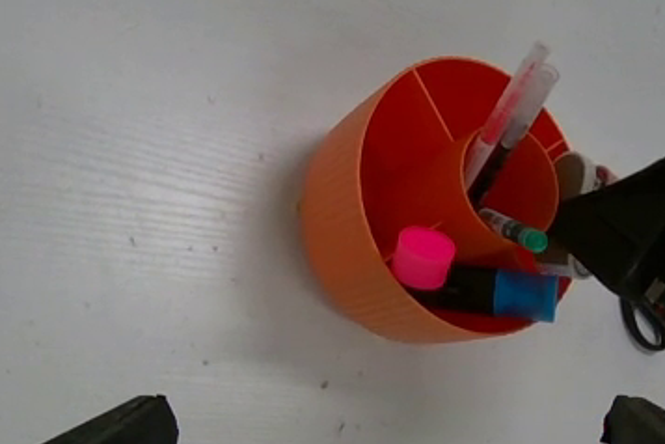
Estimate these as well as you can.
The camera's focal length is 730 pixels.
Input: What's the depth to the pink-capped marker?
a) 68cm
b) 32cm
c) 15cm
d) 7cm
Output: b
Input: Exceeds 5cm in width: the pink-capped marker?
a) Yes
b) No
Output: b
